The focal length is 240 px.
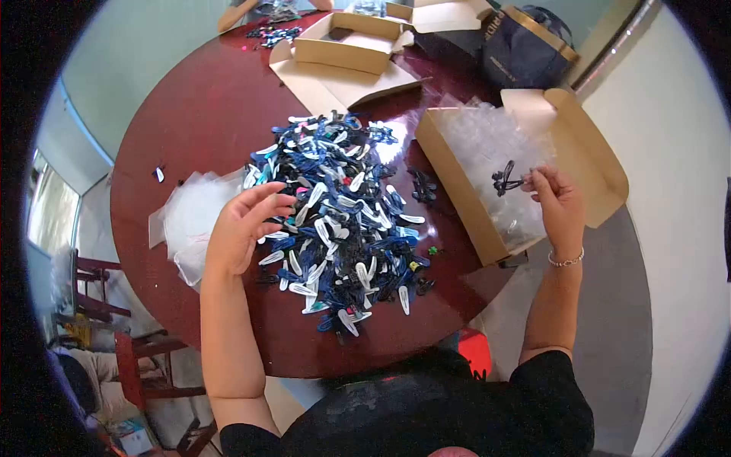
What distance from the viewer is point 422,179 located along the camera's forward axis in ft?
1.507

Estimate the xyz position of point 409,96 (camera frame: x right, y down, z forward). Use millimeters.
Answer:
(58, -318, 499)

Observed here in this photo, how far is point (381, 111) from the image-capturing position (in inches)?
19.37

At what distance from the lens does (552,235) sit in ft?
0.791

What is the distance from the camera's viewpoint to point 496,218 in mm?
395

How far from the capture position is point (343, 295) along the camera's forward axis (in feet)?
1.112

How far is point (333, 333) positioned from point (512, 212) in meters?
0.374

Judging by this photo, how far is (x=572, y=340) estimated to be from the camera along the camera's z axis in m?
0.256

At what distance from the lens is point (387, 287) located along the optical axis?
36.5 centimetres

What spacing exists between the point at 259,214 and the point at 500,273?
1.490 ft

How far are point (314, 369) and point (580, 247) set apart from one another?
0.445 metres

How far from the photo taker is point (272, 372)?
328 mm

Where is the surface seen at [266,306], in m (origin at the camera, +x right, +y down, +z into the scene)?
(-0.192, 0.124, 0.328)

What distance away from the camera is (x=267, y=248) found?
34.5 cm

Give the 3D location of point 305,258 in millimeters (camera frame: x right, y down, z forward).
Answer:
(-124, 45, 346)

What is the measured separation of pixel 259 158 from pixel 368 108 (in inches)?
10.38
